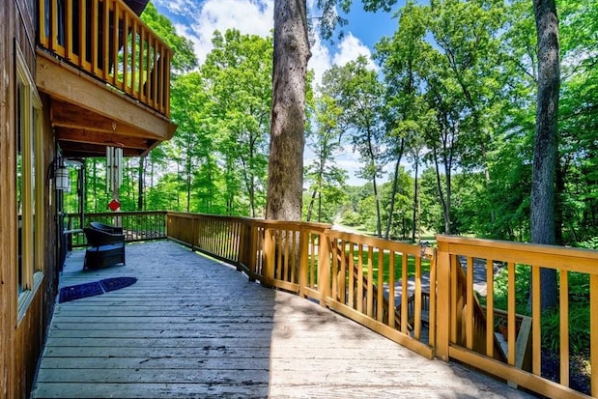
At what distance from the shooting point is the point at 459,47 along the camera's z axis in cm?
1411

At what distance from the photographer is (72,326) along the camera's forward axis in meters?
2.83

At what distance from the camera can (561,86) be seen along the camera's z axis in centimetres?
709

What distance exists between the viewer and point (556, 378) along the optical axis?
4.10 metres

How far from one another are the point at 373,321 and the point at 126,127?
3.75 metres

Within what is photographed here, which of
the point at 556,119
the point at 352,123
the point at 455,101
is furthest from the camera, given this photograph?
the point at 352,123

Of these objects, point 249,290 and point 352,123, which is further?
point 352,123

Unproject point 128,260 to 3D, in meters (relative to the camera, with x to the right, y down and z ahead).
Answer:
(-3.70, 1.32, 6.10)

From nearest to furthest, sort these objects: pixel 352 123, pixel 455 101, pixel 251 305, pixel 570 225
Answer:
1. pixel 251 305
2. pixel 570 225
3. pixel 455 101
4. pixel 352 123

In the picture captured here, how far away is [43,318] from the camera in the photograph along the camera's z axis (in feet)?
8.19

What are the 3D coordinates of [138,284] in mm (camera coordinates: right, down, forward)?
(-2467, 1309, 4340)

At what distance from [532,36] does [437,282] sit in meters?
12.9

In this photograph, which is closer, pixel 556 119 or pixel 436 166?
pixel 556 119

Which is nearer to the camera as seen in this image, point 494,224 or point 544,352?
point 544,352

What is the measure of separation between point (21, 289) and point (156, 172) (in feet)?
46.7

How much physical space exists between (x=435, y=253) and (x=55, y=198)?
456 centimetres

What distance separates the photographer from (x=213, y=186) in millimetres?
13221

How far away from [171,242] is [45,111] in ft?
20.4

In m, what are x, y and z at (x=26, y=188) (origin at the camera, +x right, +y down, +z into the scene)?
(-1.84, -0.07, 1.91)

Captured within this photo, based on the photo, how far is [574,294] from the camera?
559 centimetres

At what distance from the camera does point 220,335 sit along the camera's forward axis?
104 inches

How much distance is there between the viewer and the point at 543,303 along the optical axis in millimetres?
5282

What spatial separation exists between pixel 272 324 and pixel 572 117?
24.8 ft
